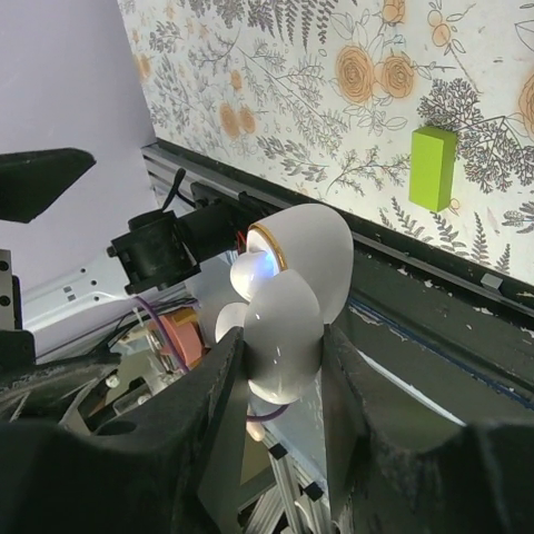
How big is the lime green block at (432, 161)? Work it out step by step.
True size ~ 5.1 cm
Edge pixels: (427, 208), (436, 128)
Size in pixels = sqrt((436 - 427)**2 + (208 - 128)**2) = 81 px
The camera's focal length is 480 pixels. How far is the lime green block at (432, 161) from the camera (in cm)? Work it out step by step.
Depth = focal length * true size / size in pixels = 480 * 5.1 / 81 = 30.2 cm
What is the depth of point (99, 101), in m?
0.770
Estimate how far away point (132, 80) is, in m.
0.785
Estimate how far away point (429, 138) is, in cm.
29.3
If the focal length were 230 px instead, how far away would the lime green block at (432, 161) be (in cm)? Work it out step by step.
Depth = focal length * true size / size in pixels = 230 * 5.1 / 81 = 14.5 cm
